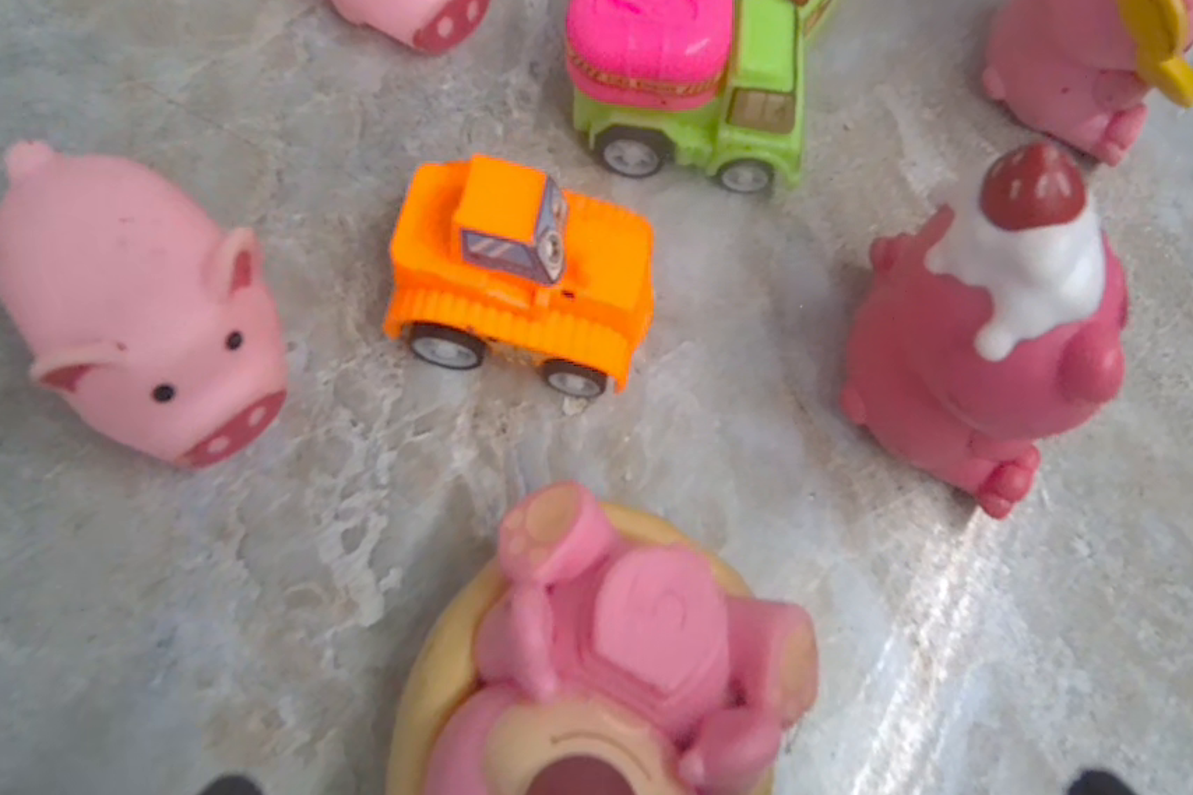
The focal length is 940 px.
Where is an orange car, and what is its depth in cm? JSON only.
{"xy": [514, 260], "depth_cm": 14.4}
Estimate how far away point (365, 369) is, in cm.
16.1
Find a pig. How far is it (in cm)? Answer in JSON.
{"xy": [133, 289], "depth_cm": 13.2}
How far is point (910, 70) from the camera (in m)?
0.213
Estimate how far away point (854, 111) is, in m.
0.206
